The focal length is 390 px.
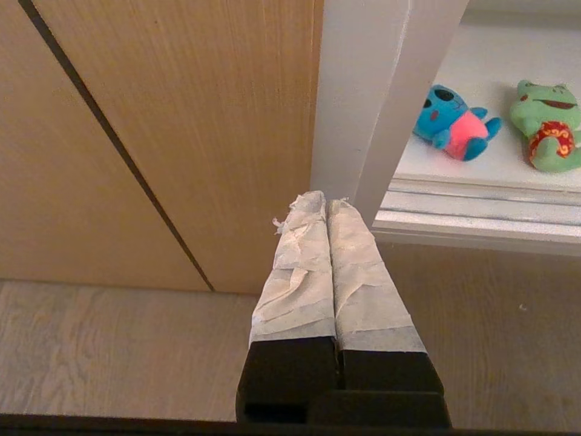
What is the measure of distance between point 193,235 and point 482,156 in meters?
0.57

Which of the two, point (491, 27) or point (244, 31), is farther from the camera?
point (491, 27)

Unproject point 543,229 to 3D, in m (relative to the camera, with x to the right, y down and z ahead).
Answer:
(0.445, 0.021, 0.690)

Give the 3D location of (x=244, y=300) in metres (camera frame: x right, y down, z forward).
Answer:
(-0.083, 0.147, 0.699)

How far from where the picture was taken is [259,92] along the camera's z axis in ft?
0.81

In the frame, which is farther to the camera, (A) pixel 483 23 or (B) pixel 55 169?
(A) pixel 483 23

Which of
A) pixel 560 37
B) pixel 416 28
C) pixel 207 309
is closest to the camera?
pixel 416 28

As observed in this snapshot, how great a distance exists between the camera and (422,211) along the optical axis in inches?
27.77

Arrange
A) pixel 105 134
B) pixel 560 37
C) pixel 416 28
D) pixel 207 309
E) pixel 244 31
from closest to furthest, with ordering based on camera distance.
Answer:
pixel 244 31 → pixel 105 134 → pixel 416 28 → pixel 207 309 → pixel 560 37

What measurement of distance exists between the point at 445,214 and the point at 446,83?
29.6cm

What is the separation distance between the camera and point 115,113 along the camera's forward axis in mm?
271

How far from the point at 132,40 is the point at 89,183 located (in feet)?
0.61

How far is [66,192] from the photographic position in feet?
1.24

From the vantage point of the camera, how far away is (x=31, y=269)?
2.027ft

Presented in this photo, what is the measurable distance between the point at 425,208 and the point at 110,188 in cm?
53.4

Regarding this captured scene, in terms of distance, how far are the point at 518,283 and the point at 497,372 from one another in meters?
0.17

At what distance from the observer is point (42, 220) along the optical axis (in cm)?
44.0

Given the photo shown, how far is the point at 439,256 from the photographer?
738 mm

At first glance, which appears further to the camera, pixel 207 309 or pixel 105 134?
pixel 207 309

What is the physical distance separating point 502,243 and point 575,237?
0.12 metres

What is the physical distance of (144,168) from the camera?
0.33 meters

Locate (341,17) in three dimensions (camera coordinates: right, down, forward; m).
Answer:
(0.040, -0.160, 0.314)

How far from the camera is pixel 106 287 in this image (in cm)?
70.9
